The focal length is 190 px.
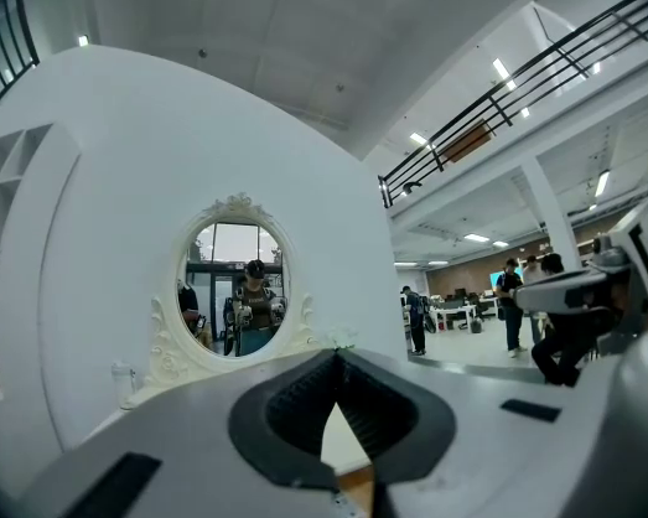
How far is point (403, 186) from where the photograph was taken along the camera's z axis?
3.483 m

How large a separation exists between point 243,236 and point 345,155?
885 mm

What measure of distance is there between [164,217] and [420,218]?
3.389m

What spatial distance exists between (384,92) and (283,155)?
442.3 centimetres

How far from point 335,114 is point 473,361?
642.1cm

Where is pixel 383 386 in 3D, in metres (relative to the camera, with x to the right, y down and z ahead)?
(0.024, 0.053, 0.067)

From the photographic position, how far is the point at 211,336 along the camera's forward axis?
0.634 meters

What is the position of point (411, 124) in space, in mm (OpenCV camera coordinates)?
(2233, -3483, 3848)

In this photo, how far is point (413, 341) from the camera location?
3770 mm

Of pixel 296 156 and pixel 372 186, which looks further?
pixel 372 186

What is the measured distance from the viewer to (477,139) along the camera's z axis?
193.1 cm

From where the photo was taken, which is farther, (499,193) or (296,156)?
(499,193)

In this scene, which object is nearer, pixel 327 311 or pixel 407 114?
pixel 327 311

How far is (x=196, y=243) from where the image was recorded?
682 mm

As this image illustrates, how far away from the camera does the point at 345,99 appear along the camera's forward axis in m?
3.863

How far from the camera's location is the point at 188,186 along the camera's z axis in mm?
672

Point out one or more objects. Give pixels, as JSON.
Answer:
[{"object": "oval mirror", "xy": [231, 286]}]

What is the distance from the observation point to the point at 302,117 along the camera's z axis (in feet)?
14.370
